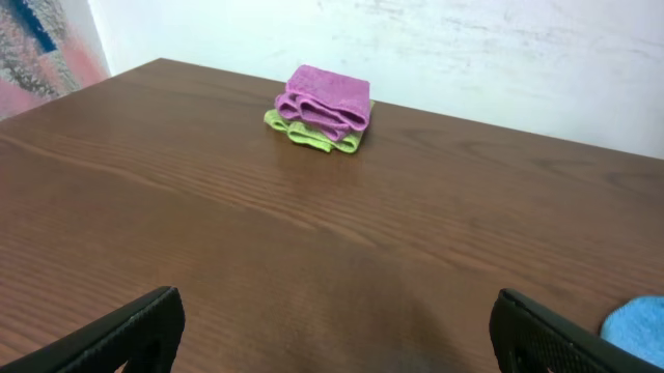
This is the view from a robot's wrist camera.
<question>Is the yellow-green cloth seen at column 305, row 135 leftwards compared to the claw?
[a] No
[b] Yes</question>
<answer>b</answer>
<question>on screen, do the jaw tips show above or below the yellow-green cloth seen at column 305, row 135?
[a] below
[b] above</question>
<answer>a</answer>
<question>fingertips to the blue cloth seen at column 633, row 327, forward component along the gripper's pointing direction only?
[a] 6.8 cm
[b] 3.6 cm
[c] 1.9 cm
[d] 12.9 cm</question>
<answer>d</answer>
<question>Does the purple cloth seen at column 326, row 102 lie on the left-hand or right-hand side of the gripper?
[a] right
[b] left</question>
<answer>b</answer>
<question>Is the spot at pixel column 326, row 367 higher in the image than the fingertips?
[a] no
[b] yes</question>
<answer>a</answer>
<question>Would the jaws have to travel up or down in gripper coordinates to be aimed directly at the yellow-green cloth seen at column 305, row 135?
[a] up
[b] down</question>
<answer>b</answer>
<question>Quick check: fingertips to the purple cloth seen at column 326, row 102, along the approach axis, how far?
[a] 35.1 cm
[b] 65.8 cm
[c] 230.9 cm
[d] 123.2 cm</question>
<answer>a</answer>
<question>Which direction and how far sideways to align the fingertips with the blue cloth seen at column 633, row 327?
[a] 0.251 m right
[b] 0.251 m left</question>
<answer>a</answer>
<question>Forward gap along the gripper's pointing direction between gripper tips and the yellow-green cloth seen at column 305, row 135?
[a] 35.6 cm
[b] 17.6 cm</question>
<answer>a</answer>
